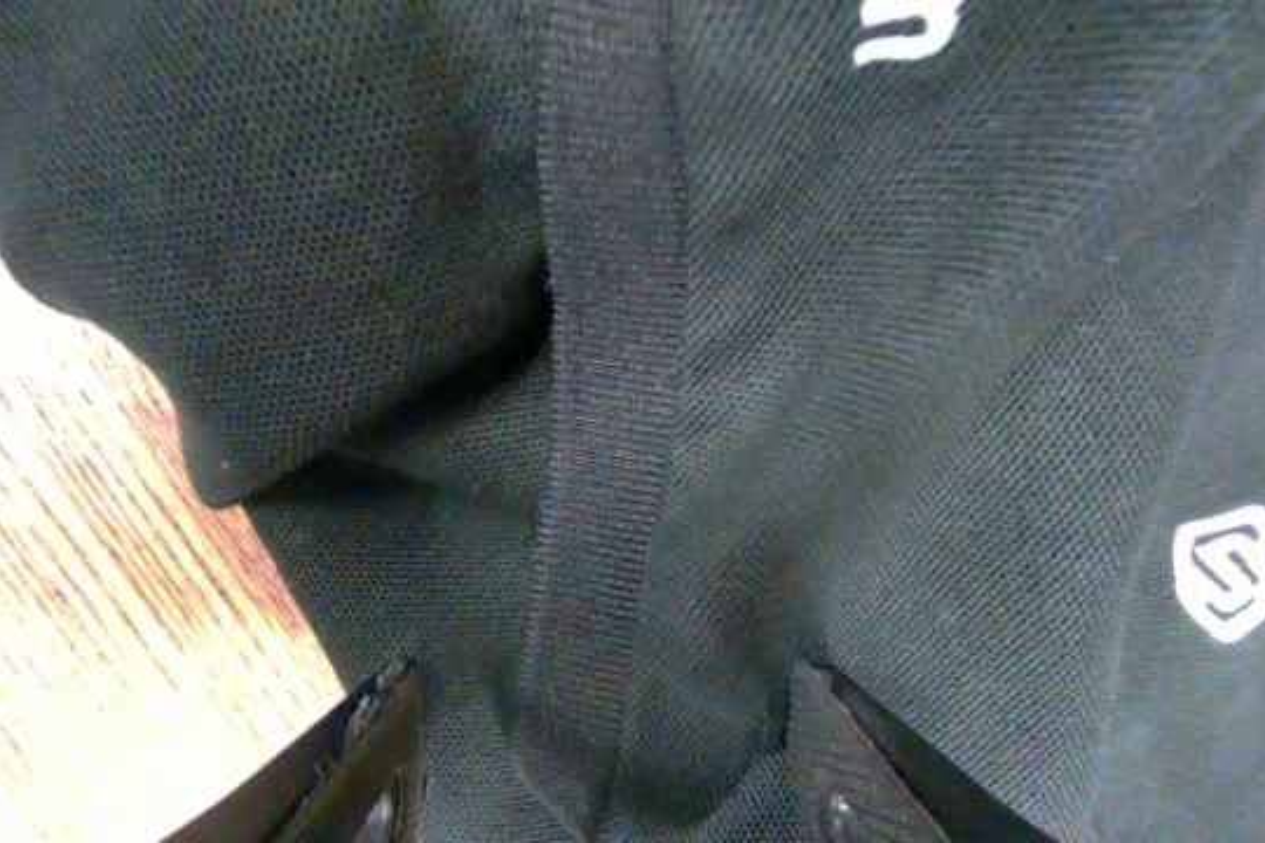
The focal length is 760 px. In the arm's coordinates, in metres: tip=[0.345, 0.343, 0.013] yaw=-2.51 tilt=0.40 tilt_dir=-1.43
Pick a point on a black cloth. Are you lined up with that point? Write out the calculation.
Black cloth: at (722, 354)
Going straight down, the gripper lands at: (624, 697)
Gap right in the image ≈ 0.008 m
Gap up in the image ≈ 0.043 m
Image right, in the arm's axes = (cos(yaw), sin(yaw)) = (cos(-2.51), sin(-2.51)) = (-0.807, -0.590)
Image up, in the arm's axes = (-sin(yaw), cos(yaw)) = (0.590, -0.807)
Move = gap right × image right + gap up × image up = 0.008 × (-0.807, -0.590) + 0.043 × (0.590, -0.807) = (0.019, -0.039) m
Goal = tip + move = (0.345, 0.343) + (0.019, -0.039) = (0.364, 0.304) m
Length of the move = √(0.019² + (-0.039)²) = 0.043 m
Lined up (within 0.02 m)? 0.043 ≥ 0.02, so no
